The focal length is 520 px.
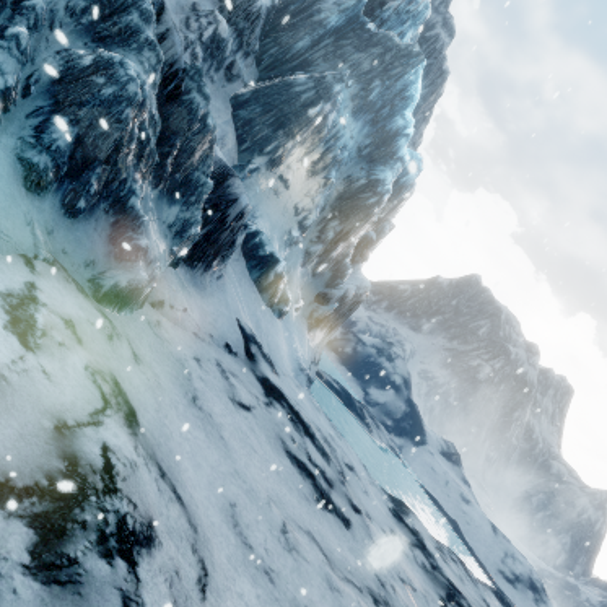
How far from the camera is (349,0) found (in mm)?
25158

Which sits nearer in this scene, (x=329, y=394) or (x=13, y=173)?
(x=13, y=173)

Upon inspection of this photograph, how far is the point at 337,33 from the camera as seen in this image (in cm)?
2576

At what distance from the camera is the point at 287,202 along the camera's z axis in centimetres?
2347

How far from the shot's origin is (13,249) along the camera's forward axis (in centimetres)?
725

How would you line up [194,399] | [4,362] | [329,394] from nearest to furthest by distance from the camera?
1. [4,362]
2. [194,399]
3. [329,394]

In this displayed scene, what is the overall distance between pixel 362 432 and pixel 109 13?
30.3 meters

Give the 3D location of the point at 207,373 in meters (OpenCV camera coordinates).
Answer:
(-2.26, 1.61, 11.81)

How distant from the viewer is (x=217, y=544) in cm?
709

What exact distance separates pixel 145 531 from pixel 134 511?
0.78ft

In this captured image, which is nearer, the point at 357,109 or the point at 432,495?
the point at 357,109

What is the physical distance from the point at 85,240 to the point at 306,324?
18.5 metres

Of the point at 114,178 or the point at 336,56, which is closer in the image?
the point at 114,178

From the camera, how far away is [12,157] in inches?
302

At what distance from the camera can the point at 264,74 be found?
24223mm

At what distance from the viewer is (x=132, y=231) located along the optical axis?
982 centimetres

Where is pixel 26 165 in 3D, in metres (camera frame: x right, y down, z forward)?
(-4.44, -2.21, 7.85)

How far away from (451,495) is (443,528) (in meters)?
10.5

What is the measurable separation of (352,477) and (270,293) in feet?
24.7

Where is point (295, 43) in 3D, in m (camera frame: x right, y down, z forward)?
(-0.51, -12.16, 24.41)

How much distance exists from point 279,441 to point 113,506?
7.97 m

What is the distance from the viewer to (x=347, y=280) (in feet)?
97.9

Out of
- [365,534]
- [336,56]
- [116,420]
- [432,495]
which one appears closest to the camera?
[116,420]
